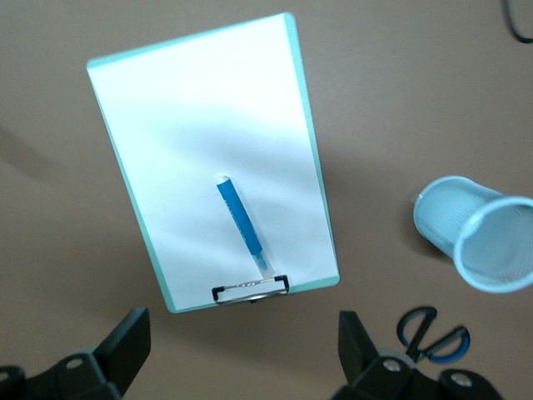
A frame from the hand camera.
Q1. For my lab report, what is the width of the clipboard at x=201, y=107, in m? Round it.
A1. 0.22

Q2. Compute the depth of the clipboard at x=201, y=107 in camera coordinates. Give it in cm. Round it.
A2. 35

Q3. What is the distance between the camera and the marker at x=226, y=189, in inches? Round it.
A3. 14

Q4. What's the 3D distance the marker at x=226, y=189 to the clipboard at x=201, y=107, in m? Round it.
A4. 0.09

